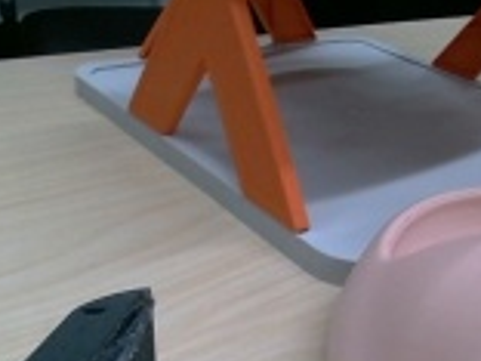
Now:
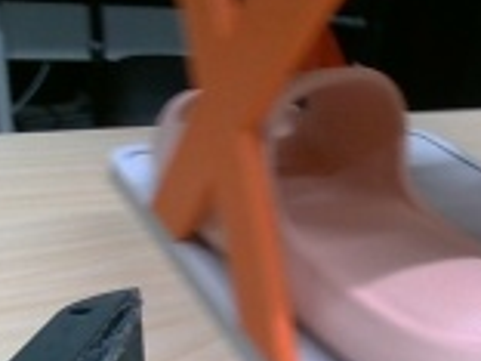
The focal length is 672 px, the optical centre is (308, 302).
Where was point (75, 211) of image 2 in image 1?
[52, 123]
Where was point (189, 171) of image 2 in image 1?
[174, 59]
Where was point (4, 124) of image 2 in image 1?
out of view
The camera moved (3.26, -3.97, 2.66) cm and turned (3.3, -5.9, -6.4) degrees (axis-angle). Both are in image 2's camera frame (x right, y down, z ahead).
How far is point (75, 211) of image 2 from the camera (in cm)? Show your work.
Match in image 1: (52, 123)
Lens distortion: small
Corrected for the turn = (52, 123) rotated by (-3.3, 5.9, 6.4) degrees = (150, 146)
Parallax in x = 150 - 75 = 75 px
Pixels from centre = 150 - 308 = -158 px
Depth = (focal length × move right - pixels from centre × move ahead) / parallax = (672 × 3.26 - (-158) × 2.66) / 75 = (2190.72 - (-420.28)) / 75 = 2611 / 75 = 34.8 cm
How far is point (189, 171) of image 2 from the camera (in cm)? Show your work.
Match in image 1: (174, 59)
Lens distortion: small
Corrected for the turn = (174, 59) rotated by (-3.3, 5.9, 6.4) degrees = (271, 96)
Parallax in x = 271 - 189 = 82 px
Pixels from centre = 271 - 308 = -37 px
Depth = (focal length × move right - pixels from centre × move ahead) / parallax = (672 × 3.26 - (-37) × 2.66) / 82 = (2190.72 - (-98.42)) / 82 = 2289.14 / 82 = 27.9 cm
